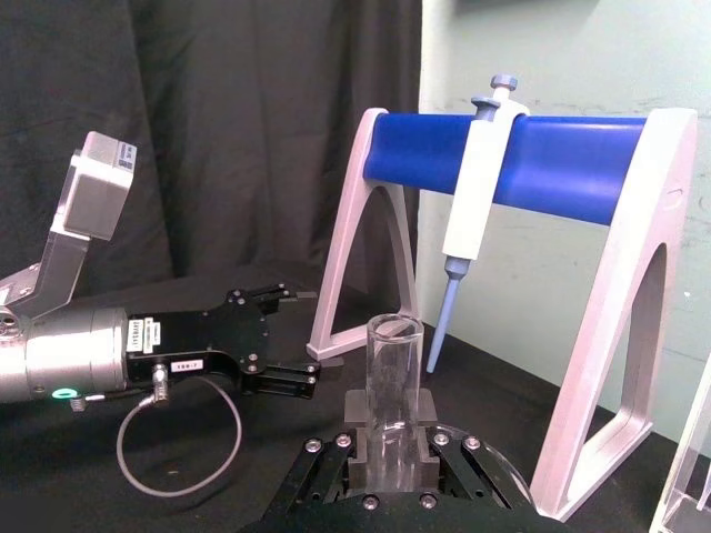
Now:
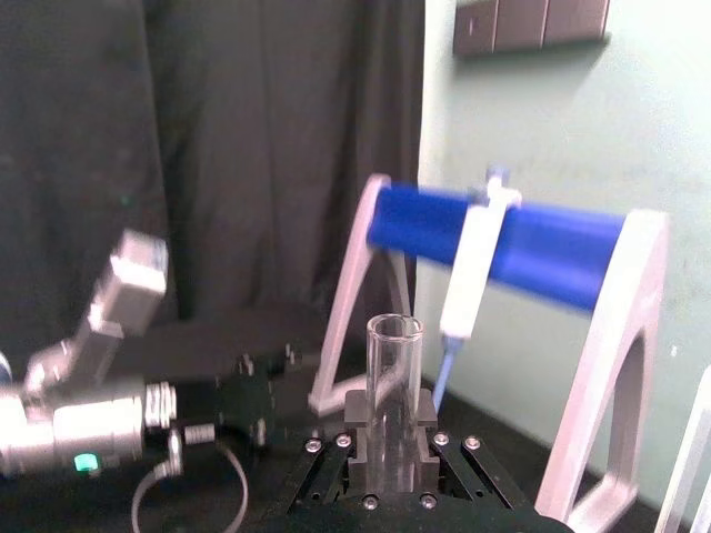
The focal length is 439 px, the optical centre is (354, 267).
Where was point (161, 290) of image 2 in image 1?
[130, 191]
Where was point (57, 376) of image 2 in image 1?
[24, 297]
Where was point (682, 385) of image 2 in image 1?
[694, 331]
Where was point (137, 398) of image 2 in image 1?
[117, 328]
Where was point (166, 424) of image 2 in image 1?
[150, 357]
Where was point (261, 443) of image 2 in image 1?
[253, 375]
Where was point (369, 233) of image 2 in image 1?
[366, 165]
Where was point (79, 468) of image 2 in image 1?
[56, 396]
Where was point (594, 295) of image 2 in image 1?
[612, 205]
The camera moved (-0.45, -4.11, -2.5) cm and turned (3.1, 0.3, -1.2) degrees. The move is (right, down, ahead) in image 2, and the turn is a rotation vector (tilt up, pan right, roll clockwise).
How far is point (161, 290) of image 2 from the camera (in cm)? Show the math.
Same point in image 1: (130, 191)
Lens distortion: small
Without the rotation = (130, 191) rotated by (-3.1, -0.3, 1.2) degrees = (130, 210)
Shift in y = 210 - 290 = -80 px
Pixels from centre = 210 - 267 = -57 px
Depth = (focal length * move down - pixels from centre * move ahead) / shift = (439 * (-4.11) - (-57) * (-2.5)) / (-80) = (-1804.29 - 142.5) / (-80) = -1946.79 / (-80) = 24.3 cm
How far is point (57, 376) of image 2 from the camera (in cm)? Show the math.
Same point in image 1: (24, 297)
Lens distortion: small
Without the rotation = (24, 297) rotated by (-3.1, -0.3, 1.2) degrees = (18, 314)
Shift in y = 314 - 376 = -62 px
Pixels from centre = 314 - 267 = 47 px
Depth = (focal length * move down - pixels from centre * move ahead) / shift = (439 * (-4.11) - 47 * (-2.5)) / (-62) = (-1804.29 - (-117.5)) / (-62) = -1686.79 / (-62) = 27.2 cm
